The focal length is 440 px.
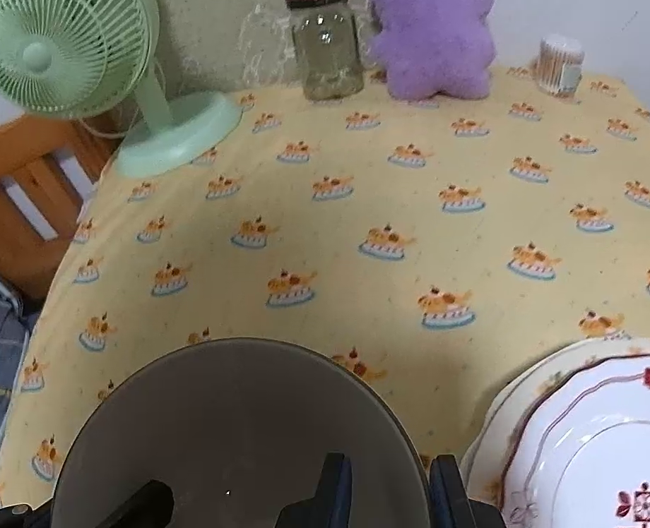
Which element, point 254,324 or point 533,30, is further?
point 533,30

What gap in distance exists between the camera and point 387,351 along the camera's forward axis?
278 millimetres

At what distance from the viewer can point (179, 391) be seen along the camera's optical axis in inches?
5.71

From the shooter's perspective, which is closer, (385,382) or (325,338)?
(385,382)

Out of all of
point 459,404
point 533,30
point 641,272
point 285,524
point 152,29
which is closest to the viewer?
point 285,524

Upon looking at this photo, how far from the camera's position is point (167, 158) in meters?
0.483

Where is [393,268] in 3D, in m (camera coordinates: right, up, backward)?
(0.050, -0.003, -0.323)

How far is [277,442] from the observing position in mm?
145

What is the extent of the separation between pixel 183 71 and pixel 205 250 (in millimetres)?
350

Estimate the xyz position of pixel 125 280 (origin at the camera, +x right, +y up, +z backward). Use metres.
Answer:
(-0.186, -0.007, -0.377)

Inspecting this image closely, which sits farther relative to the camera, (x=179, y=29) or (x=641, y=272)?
(x=179, y=29)

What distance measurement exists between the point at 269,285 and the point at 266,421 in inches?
7.66

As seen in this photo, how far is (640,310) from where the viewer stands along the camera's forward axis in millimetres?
258

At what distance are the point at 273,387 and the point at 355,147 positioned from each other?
33.5 centimetres

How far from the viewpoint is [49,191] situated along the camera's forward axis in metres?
0.682

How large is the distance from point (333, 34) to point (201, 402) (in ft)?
1.405

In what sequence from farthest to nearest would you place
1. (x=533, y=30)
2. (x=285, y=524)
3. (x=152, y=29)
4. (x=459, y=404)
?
(x=533, y=30), (x=152, y=29), (x=459, y=404), (x=285, y=524)

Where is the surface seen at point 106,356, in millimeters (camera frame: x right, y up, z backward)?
(-184, -67, -325)

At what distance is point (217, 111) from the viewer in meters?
0.515

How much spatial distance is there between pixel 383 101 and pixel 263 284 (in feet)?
0.937

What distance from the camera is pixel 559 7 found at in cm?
45.3

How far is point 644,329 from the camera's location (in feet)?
0.811

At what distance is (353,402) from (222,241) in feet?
0.920
